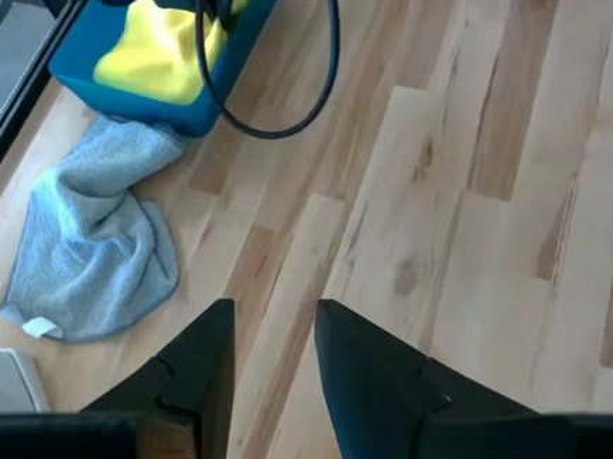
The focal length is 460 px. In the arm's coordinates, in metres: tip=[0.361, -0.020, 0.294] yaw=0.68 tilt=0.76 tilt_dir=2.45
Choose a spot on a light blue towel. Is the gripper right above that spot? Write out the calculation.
Light blue towel: at (93, 274)
Where the gripper would land: (320, 402)
Gap right in the image: about -0.211 m
Gap up in the image: about 0.121 m
Image right, in the arm's axes = (cos(yaw), sin(yaw)) = (cos(0.68), sin(0.68)) = (0.778, 0.629)
Image up, in the arm's axes = (-sin(yaw), cos(yaw)) = (-0.629, 0.778)
Move = gap right * image right + gap up * image up = -0.211 * (0.778, 0.629) + 0.121 * (-0.629, 0.778) = (-0.240, -0.039) m
Target = tip + move = (0.361, -0.020) + (-0.240, -0.039) = (0.121, -0.059) m
Distance to move = sqrt((-0.240)^2 + (-0.039)^2) = 0.243 m
Lined up (within 0.02 m)? 0.243 >= 0.02, so no
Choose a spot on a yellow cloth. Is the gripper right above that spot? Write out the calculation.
Yellow cloth: at (147, 68)
Where the gripper would land: (320, 402)
Gap right in the image: about -0.154 m
Gap up in the image: about 0.326 m
Image right, in the arm's axes = (cos(yaw), sin(yaw)) = (cos(0.68), sin(0.68)) = (0.778, 0.629)
Image up, in the arm's axes = (-sin(yaw), cos(yaw)) = (-0.629, 0.778)
Move = gap right * image right + gap up * image up = -0.154 * (0.778, 0.629) + 0.326 * (-0.629, 0.778) = (-0.325, 0.157) m
Target = tip + move = (0.361, -0.020) + (-0.325, 0.157) = (0.036, 0.137) m
Distance to move = sqrt((-0.325)^2 + 0.157^2) = 0.361 m
Lined up (within 0.02 m)? 0.361 >= 0.02, so no
